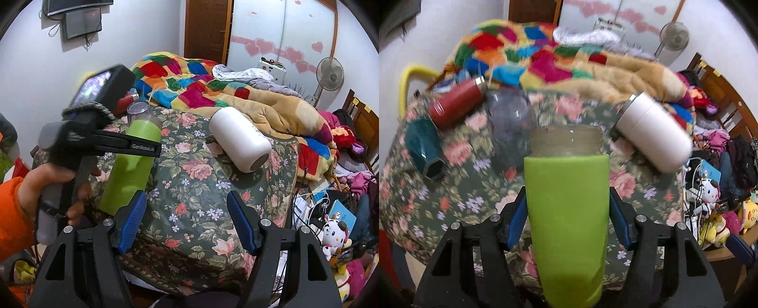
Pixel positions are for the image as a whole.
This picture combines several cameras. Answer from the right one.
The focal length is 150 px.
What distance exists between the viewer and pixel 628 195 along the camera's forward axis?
21.2 centimetres

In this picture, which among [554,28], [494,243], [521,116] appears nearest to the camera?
[494,243]

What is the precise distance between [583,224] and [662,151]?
184mm

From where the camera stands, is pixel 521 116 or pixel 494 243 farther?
pixel 521 116

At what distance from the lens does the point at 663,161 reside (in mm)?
202

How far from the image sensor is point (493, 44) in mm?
447

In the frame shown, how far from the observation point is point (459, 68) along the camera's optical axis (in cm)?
44.1

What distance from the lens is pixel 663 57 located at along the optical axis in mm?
1434

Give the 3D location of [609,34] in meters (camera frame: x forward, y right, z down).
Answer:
(0.704, 0.273, -0.790)

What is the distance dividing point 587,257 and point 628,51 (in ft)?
2.675

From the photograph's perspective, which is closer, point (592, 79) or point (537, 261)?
point (537, 261)

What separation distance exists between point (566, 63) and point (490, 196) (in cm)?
57.3

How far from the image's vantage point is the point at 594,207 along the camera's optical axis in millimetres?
88

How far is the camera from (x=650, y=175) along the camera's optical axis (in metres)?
0.236

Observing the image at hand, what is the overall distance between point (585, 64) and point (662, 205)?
58.2cm

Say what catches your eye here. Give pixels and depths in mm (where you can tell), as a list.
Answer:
- red bottle (457, 104): 196 mm
- lime green sleeve (567, 213): 86 mm
- clear cup (511, 116)
- white flask (653, 133): 198 mm
- patchwork blanket (533, 54): 538 mm
- teal cup (425, 152)

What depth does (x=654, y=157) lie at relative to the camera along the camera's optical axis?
21.5 centimetres

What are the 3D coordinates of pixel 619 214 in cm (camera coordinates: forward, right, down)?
(8.2, 3.1, 3.8)
